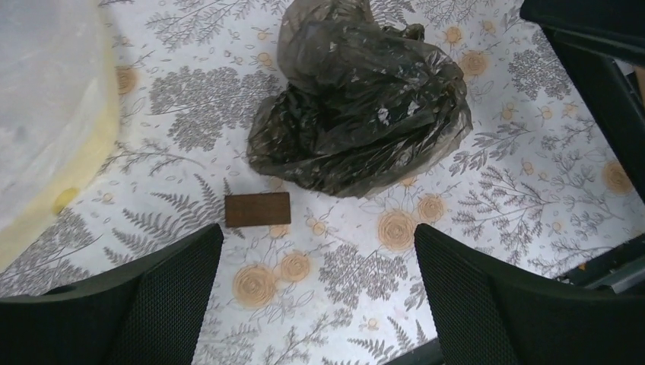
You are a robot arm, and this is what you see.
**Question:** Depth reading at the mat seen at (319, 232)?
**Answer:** 31.6 cm

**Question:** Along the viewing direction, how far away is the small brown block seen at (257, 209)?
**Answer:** 30.1 cm

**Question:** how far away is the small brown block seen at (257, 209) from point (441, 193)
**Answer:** 18.5 cm

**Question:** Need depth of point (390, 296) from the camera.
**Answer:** 31.4 cm

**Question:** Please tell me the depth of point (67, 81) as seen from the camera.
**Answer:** 31.3 cm

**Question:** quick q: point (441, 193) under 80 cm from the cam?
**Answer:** yep

